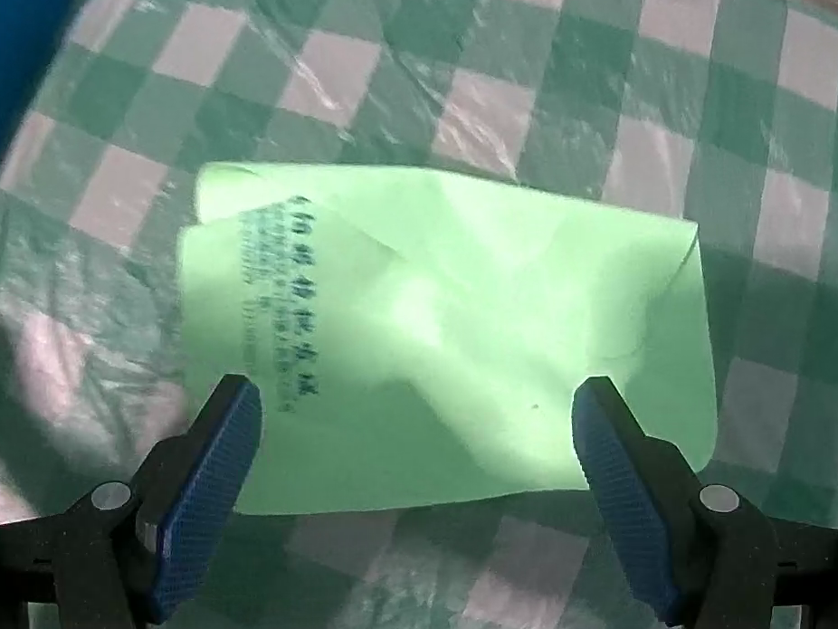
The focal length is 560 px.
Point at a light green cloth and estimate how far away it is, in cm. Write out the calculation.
Pixel: (418, 322)
Edge pixels: (438, 171), (456, 501)
Apparent size = sqrt((456 - 438)^2 + (501 - 171)^2) = 330 px
Actual size ≈ 10.6 cm
Distance = focal length * actual size / apparent size = 560 * 10.6 / 330 = 18.0 cm
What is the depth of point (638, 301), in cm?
17.0
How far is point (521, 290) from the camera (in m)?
0.174
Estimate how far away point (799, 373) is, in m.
0.158
